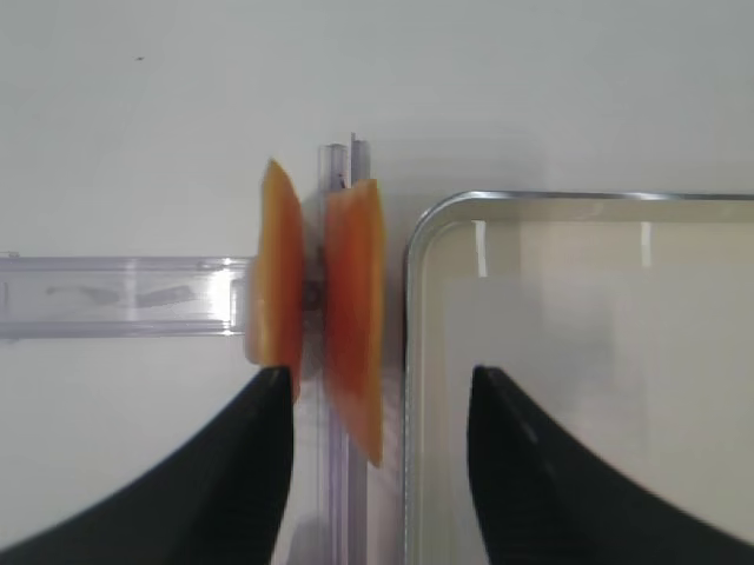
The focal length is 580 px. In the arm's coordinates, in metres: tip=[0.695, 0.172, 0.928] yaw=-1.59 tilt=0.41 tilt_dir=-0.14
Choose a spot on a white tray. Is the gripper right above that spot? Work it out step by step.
White tray: at (564, 354)
Spot straight below the gripper: (373, 359)
Gap right in the image: about 0.091 m
Gap up in the image: about -0.012 m
Image right, in the arm's axes = (cos(yaw), sin(yaw)) = (cos(-1.59), sin(-1.59)) = (-0.019, -1.000)
Image up, in the arm's axes = (-sin(yaw), cos(yaw)) = (1.000, -0.019)
Move = gap right * image right + gap up * image up = 0.091 * (-0.019, -1.000) + (-0.012) * (1.000, -0.019) = (-0.014, -0.091) m
Target = tip + move = (0.695, 0.172) + (-0.014, -0.091) = (0.681, 0.081) m
Length of the move = sqrt((-0.014)^2 + (-0.091)^2) = 0.092 m
Lined up (within 0.02 m)? 0.092 >= 0.02, so no
